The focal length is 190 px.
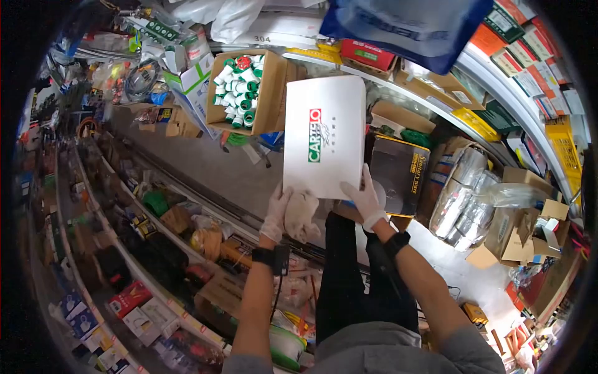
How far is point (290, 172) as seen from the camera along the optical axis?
1.673 feet

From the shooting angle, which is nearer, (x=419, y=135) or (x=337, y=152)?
(x=337, y=152)

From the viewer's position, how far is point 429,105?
497mm

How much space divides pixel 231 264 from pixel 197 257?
226 mm

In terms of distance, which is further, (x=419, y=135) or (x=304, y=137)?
(x=419, y=135)

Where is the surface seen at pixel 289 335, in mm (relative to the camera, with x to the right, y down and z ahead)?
(-66, 634, 677)

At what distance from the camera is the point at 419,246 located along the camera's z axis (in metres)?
1.14

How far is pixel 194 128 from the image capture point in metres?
1.04

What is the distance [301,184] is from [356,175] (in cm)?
14.7

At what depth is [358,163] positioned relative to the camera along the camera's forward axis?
0.44 m

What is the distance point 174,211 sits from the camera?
3.509ft

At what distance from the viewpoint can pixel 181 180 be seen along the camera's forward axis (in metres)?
1.31

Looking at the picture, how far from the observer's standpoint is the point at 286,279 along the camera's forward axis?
40.29 inches

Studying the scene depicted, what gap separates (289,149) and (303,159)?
48 millimetres

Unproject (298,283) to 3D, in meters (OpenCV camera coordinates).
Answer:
(-0.033, 0.519, 1.015)

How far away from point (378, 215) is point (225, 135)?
101.6 cm

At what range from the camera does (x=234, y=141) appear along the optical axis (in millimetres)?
1113

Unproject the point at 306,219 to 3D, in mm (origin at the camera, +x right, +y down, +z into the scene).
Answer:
(7, 62, 449)

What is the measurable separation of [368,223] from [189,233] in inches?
41.41

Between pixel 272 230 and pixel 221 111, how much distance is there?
23.95 inches
